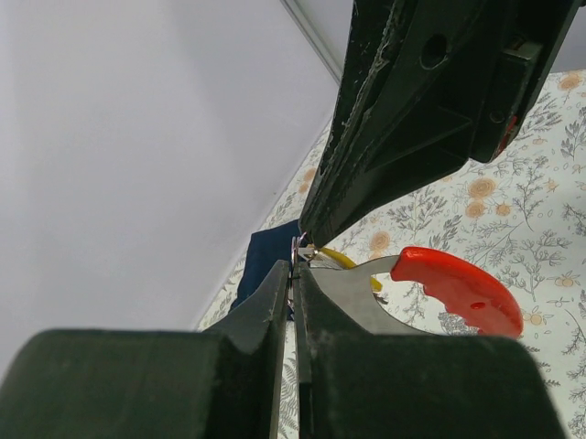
Which of these two is further from the camera: the spot at (186, 196), the spot at (395, 208)? Reply in plain English.
=> The spot at (186, 196) is deeper.
Depth reading at the spot at (543, 359)? A rough figure will do. Reply in plain English.
=> Around 15 inches.
I'd like the distance from the camera to the spot at (36, 322). A rough figure will do. Reply in plain English.
=> About 25 inches from the camera.
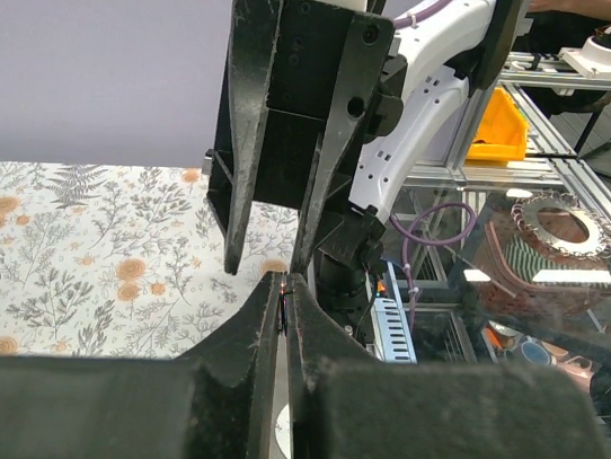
Which of these two is further from the camera: the spot at (454, 377), the spot at (82, 271)? Reply in plain English.
=> The spot at (82, 271) is deeper.
Depth reading at the spot at (578, 28)? A rough figure will do. Reply in plain English.
=> Around 51 inches.
I'd like the distance from the camera to the spot at (130, 243). A rough figure will do. Reply in plain English.
=> About 25 inches from the camera.
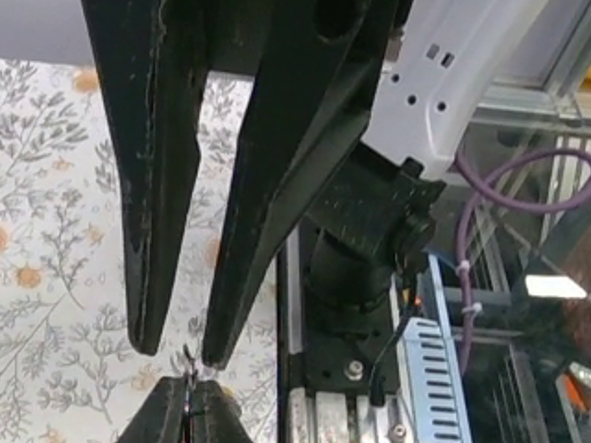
Which of these two is further from the camera: the spot at (337, 344), the spot at (300, 10)? Reply in plain English.
=> The spot at (337, 344) is deeper.
Depth reading at the spot at (67, 390)? A rough figure will do. Reply in plain English.
=> Around 19 inches.
I'd like the distance from the camera to the spot at (414, 89). A rough figure will do. Reply in plain English.
=> About 18 inches from the camera.
